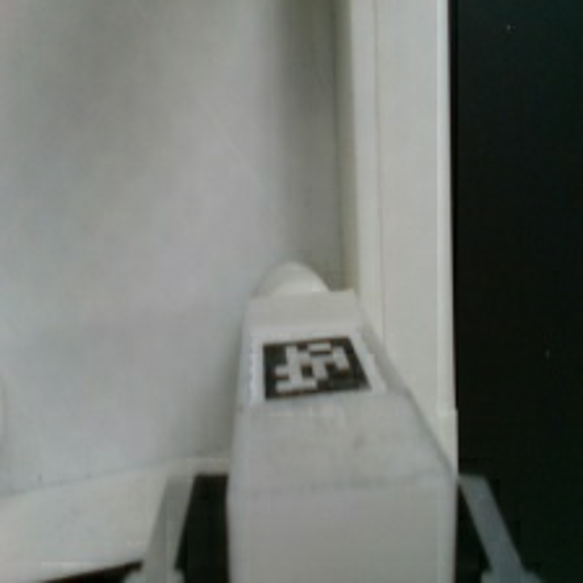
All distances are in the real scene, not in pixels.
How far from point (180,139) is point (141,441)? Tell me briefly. Roughly 6.2 cm in a straight line.
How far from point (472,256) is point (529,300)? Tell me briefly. Roughly 2.5 cm in a straight line.
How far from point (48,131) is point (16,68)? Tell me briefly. Roughly 1.4 cm in a straight line.
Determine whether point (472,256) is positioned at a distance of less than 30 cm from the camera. Yep.
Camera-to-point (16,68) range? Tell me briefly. Maybe 13.3 cm.
